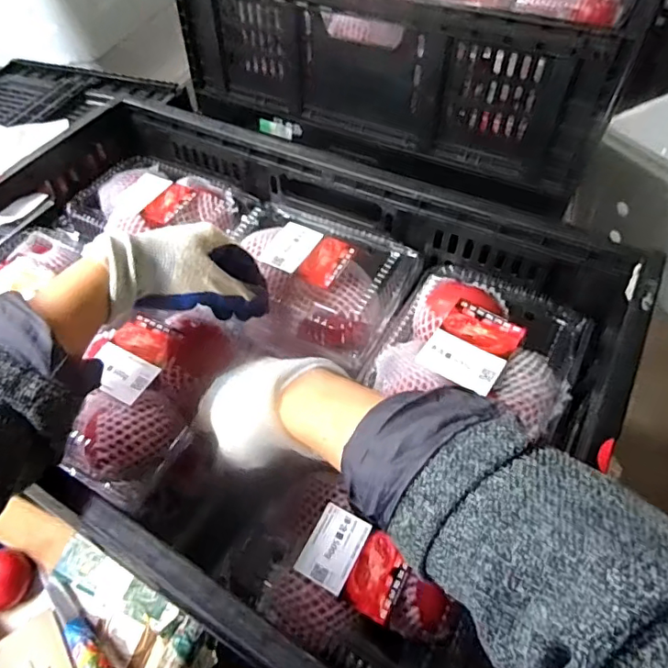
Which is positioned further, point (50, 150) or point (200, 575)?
point (50, 150)

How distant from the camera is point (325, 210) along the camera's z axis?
0.568 m

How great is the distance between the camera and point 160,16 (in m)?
1.163

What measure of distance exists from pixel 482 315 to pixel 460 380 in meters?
0.071

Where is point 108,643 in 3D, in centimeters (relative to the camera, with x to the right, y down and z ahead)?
(-23.5, 32.1, 53.1)

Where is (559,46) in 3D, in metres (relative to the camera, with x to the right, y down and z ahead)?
(0.224, -0.291, 0.545)

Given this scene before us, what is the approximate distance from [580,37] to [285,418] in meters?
0.480

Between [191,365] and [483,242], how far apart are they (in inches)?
11.30

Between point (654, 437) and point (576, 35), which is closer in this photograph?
point (576, 35)

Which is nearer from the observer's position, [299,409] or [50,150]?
[299,409]

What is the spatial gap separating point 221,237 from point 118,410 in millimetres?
161

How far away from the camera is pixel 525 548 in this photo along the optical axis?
0.783 ft

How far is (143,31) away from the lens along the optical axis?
1148mm

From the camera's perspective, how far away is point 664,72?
1548 millimetres

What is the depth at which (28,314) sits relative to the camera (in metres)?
0.309

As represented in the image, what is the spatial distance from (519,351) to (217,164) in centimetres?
38.8

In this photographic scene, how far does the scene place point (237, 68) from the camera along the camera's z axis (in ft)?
2.548

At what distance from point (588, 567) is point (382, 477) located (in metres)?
0.102

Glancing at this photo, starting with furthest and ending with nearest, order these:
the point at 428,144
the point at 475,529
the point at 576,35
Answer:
the point at 428,144 > the point at 576,35 > the point at 475,529

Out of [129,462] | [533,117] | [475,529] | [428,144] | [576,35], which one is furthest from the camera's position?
[428,144]

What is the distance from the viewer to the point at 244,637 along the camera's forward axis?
26.7cm

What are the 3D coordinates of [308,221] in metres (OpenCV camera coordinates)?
(-0.032, -0.130, 0.598)

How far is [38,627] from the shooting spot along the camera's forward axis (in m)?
0.523
